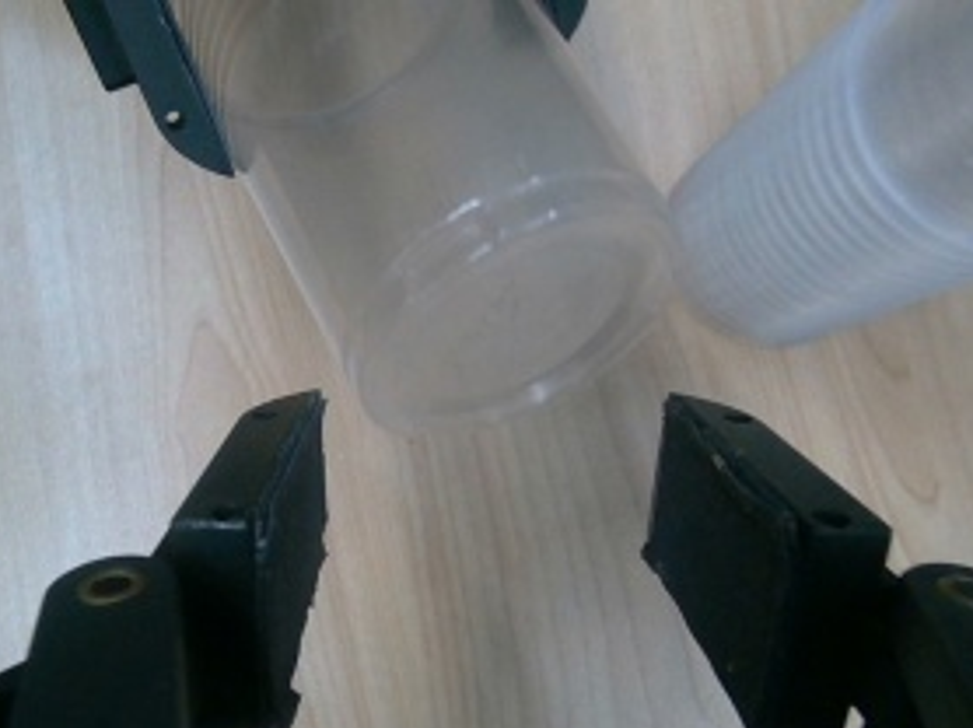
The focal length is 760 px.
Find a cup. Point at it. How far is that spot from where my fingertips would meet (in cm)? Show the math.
Where the fingertips would meet: pixel (475, 477), depth ~ 11.2 cm
Cup: pixel (460, 201), depth ~ 10.3 cm
Ahead = object depth - fingertip depth = 10.3 - 11.2 = -0.9 cm
Right of the fingertips ~ -0.3 cm
Down from the fingertips ~ -3.8 cm
Straight-line distance = sqrt(ahead**2 + right**2 + down**2) = sqrt((-0.9)**2 + (-0.3)**2 + (-3.8)**2) = 3.9 cm
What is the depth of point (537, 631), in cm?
23.0
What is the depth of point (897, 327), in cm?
25.6
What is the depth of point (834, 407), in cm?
25.0
